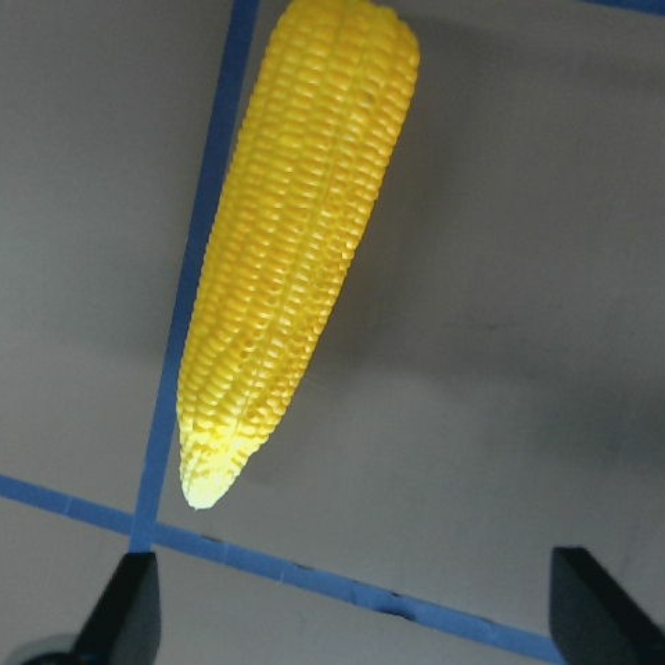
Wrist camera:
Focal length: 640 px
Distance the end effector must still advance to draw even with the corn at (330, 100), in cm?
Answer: 5.5 cm
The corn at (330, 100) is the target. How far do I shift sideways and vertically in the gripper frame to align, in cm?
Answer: left 0.2 cm, up 12.7 cm
